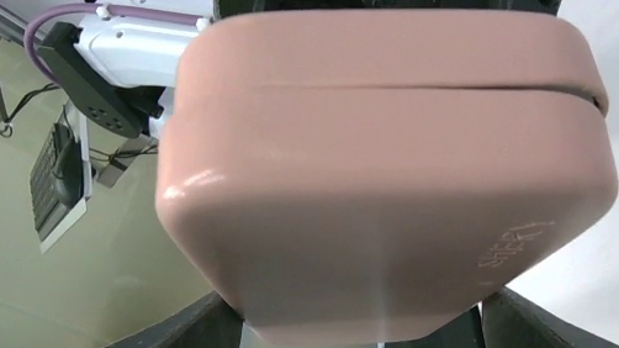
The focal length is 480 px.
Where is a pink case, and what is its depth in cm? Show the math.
Location: (369, 165)
Opposite edges: (157, 179), (614, 172)
Apparent span = sqrt((614 - 157)^2 + (179 - 172)^2) = 457 px
Physical span: about 6.1 cm
Distance from the camera = focal length * physical span / apparent span = 480 * 6.1 / 457 = 6.4 cm
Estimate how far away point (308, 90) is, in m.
0.064
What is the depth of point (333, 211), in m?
0.065
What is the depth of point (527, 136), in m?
0.064
